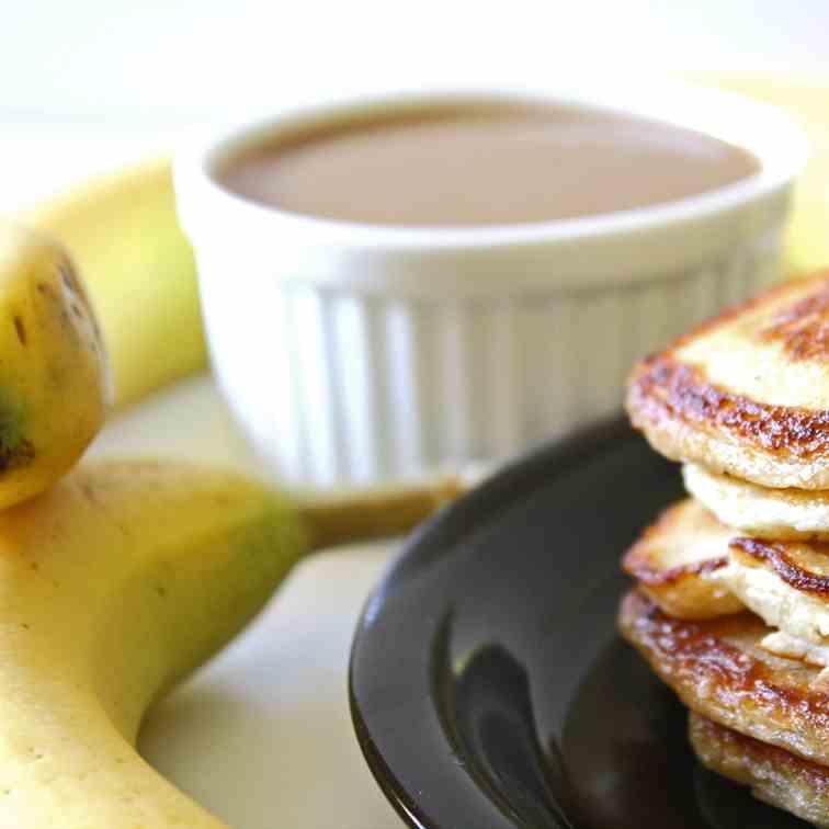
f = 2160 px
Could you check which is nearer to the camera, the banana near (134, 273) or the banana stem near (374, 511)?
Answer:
Between the banana stem near (374, 511) and the banana near (134, 273), the nearer to the camera turns out to be the banana stem.
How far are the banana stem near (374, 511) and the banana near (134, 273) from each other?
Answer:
The vector from the banana stem near (374, 511) to the banana near (134, 273) has a length of 6.9 centimeters.
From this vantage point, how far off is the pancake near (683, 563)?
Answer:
The z-distance from the camera to the pancake near (683, 563) is 25.2 centimeters.
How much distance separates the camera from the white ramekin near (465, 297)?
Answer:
The distance from the camera to the white ramekin near (465, 297) is 30.4 centimeters.
